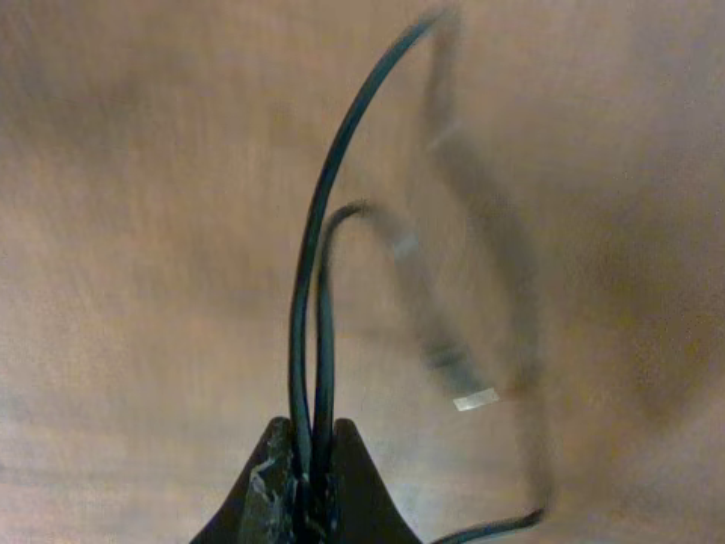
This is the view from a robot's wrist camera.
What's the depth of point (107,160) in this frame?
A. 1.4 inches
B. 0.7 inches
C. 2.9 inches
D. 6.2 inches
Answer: D
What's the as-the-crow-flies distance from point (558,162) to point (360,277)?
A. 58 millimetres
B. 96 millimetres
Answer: B
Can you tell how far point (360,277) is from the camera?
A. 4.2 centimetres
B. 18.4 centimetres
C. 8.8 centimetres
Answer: B
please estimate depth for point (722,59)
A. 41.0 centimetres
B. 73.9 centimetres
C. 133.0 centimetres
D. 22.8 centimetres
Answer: D
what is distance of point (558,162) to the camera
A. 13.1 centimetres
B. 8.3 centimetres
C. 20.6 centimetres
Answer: C
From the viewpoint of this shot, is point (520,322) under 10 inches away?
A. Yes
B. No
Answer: A
